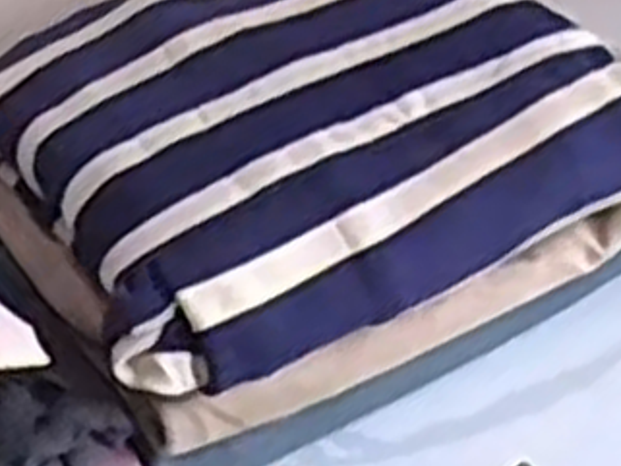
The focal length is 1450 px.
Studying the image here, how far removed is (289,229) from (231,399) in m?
0.06

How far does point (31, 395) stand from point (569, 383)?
0.644ft

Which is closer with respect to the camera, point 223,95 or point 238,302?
point 238,302

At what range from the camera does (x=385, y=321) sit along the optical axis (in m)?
0.49

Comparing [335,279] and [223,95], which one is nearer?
[335,279]

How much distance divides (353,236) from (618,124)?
0.401 ft

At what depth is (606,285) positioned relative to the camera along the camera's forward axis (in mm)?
552

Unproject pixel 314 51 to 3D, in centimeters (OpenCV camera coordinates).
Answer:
(0.1, -6.8, 54.2)

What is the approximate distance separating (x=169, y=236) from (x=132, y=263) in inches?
0.57

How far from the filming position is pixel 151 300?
432mm

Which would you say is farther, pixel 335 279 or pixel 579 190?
pixel 579 190

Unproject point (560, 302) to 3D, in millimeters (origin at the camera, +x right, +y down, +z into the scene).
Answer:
(92, 26, 538)

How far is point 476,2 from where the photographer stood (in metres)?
0.56

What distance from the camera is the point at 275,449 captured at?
0.48 meters

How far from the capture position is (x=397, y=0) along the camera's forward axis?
22.48 inches

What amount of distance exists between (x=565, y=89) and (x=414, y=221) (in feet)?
0.29

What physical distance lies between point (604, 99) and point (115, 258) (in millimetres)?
197

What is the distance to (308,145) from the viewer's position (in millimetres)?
477

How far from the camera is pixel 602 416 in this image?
0.50m

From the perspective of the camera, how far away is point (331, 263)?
1.496ft

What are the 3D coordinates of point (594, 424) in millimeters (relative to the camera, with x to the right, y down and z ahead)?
(97, 65, 496)
